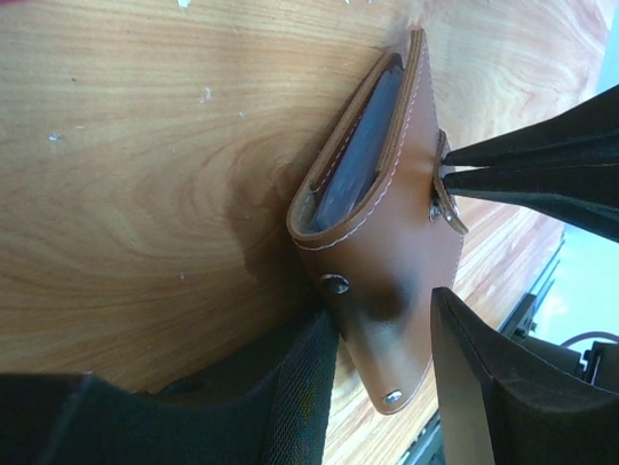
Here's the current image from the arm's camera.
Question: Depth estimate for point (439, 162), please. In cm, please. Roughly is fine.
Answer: 15 cm

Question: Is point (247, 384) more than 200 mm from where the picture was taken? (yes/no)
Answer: No

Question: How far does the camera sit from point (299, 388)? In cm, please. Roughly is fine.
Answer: 10 cm

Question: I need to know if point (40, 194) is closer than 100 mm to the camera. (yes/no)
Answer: Yes

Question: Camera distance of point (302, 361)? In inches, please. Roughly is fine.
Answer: 4 in

